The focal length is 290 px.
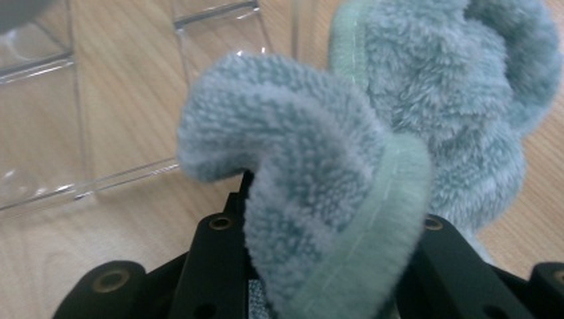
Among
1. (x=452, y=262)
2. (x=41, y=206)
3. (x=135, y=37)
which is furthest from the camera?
(x=135, y=37)

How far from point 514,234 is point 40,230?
0.20 metres

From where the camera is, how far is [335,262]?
6.8cm

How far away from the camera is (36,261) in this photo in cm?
12.3

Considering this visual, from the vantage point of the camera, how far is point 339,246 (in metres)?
0.07

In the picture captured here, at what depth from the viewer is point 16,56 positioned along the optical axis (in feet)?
0.51

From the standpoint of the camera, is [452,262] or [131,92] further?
[131,92]

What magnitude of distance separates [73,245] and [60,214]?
1.6 centimetres

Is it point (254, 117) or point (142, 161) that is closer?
point (254, 117)

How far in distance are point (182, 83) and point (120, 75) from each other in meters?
0.03

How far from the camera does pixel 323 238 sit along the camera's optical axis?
0.229 ft

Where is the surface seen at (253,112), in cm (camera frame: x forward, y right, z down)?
(7.1, -0.7, -1.1)

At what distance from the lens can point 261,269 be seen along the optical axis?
0.07 meters

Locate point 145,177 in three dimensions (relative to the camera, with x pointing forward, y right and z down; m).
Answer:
(0.132, -0.062, 0.008)

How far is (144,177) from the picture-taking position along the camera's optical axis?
13.2 cm

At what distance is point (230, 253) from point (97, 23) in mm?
162

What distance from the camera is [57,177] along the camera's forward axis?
0.438 feet
